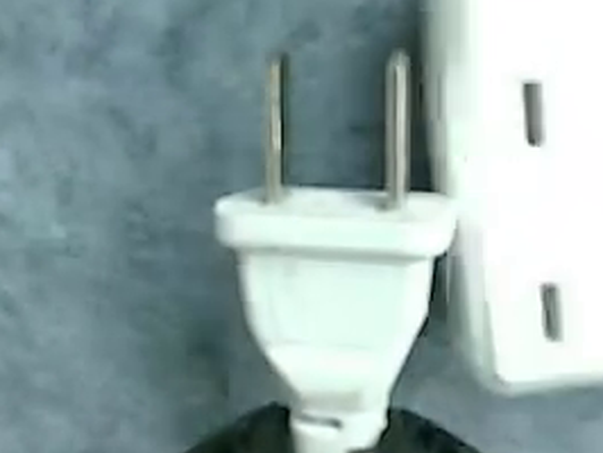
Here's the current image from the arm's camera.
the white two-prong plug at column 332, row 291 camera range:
11.7 cm
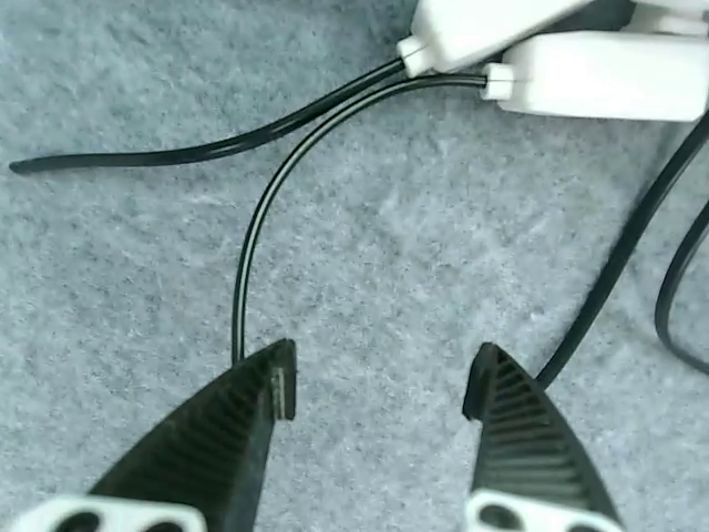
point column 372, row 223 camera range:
18.9 cm
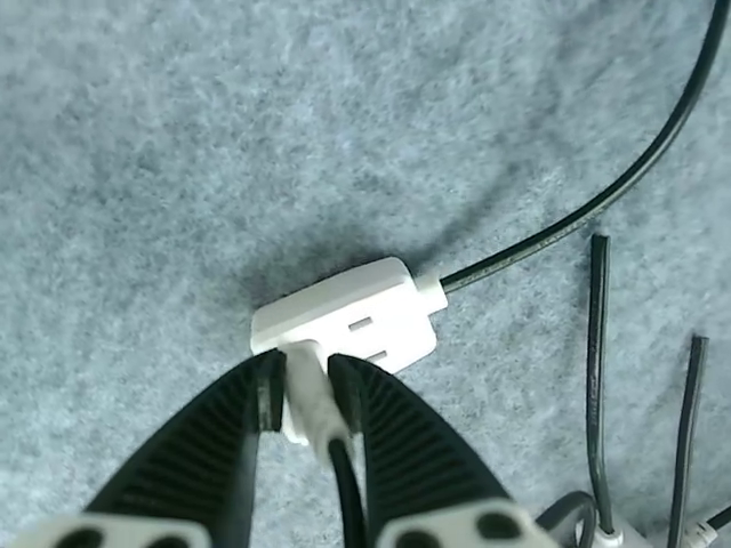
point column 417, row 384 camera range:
18.0 cm
